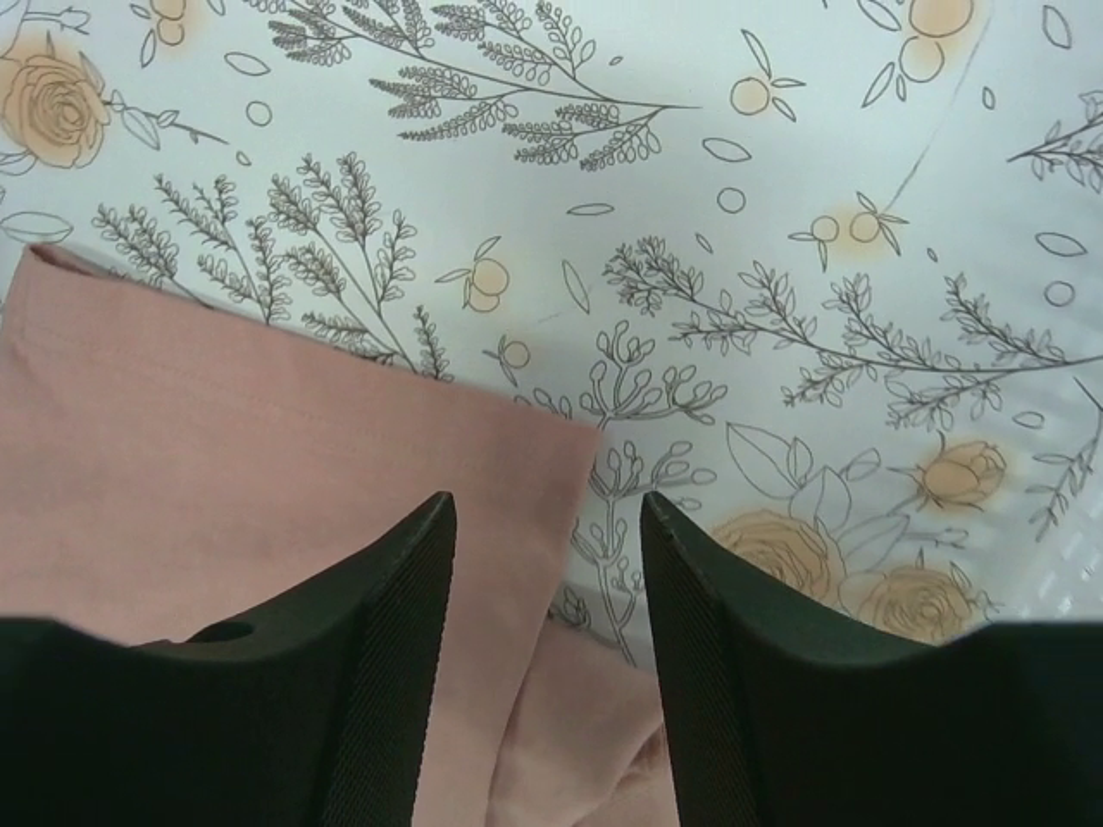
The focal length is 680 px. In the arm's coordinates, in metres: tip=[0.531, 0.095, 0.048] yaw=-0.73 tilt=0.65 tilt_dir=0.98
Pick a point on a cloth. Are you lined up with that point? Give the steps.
Cloth: pixel (197, 457)
Where the gripper would land if lowered vertically: (560, 466)
Error right in the image ≈ -0.103 m
Error up in the image ≈ -0.001 m
Image right, in the arm's axes = (cos(yaw), sin(yaw)) = (cos(-0.73), sin(-0.73)) = (0.745, -0.667)
Image up, in the arm's axes = (-sin(yaw), cos(yaw)) = (0.667, 0.745)
Move = error right * image right + error up * image up = -0.103 * (0.745, -0.667) + (-0.001) * (0.667, 0.745) = (-0.077, 0.068) m
Goal = tip + move = (0.531, 0.095) + (-0.077, 0.068) = (0.454, 0.163) m
Distance to move = sqrt((-0.077)^2 + 0.068^2) = 0.103 m
Lined up (within 0.02 m)? 0.103 >= 0.02, so no
